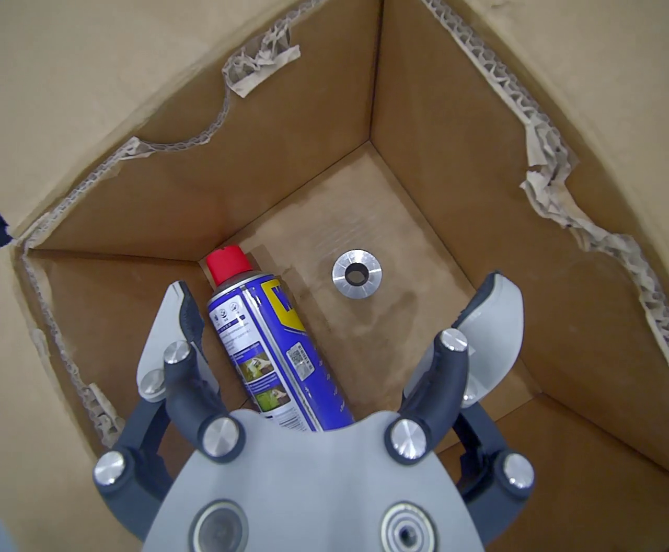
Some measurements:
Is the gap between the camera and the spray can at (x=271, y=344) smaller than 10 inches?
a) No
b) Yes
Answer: b
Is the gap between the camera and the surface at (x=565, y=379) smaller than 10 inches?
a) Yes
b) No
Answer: a
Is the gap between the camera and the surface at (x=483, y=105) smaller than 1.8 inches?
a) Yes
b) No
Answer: b
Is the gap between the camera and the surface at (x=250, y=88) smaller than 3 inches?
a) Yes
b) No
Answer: b
